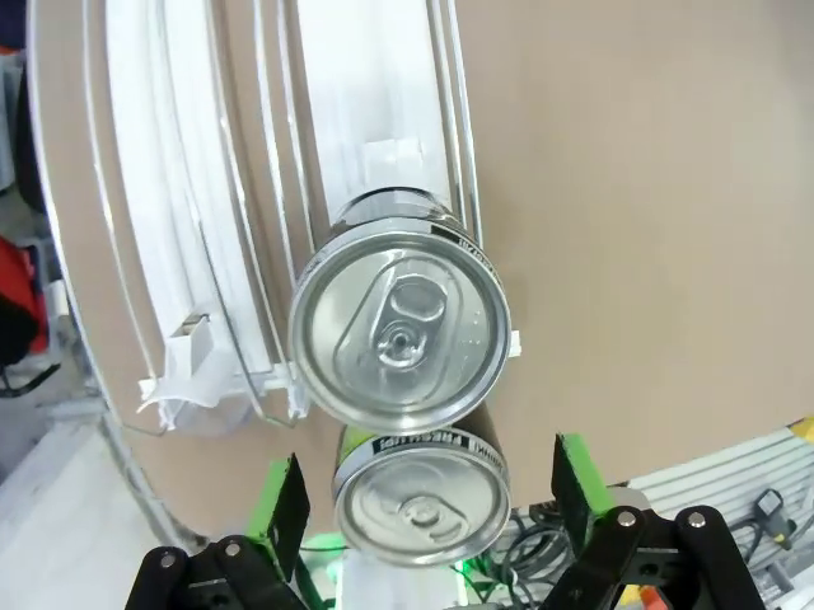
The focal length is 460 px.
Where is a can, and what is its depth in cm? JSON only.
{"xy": [400, 329], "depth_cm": 11.0}
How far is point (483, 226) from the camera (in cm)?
24.8
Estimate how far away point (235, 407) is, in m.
0.282
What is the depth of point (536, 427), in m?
0.303
